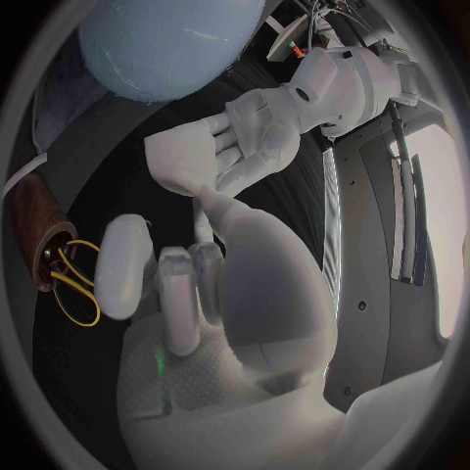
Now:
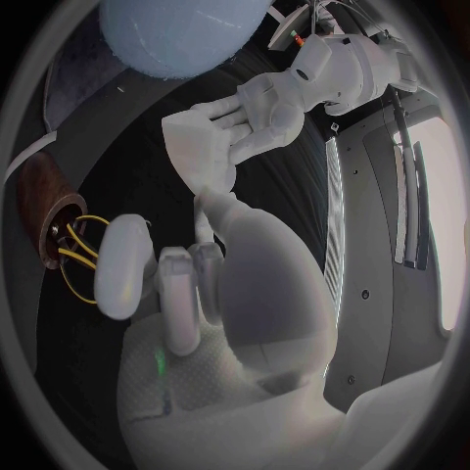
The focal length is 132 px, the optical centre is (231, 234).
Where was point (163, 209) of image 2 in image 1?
[157, 221]
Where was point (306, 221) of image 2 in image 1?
[303, 233]
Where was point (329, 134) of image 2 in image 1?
[326, 145]
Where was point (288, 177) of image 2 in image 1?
[285, 189]
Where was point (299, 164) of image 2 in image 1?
[296, 176]
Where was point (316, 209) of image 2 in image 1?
[313, 220]
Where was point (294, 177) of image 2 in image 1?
[291, 189]
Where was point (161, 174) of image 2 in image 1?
[156, 186]
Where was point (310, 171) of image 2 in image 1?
[307, 183]
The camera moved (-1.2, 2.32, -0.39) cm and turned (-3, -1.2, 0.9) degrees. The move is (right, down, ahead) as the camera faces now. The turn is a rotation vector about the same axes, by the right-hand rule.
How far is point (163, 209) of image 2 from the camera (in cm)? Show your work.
Same point in image 1: (157, 221)
Lens distortion: too large to triangulate
Depth by eye ≈ 52.9 cm
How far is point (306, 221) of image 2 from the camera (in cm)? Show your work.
Same point in image 1: (303, 233)
Lens distortion: too large to triangulate
Depth by eye ≈ 117.0 cm
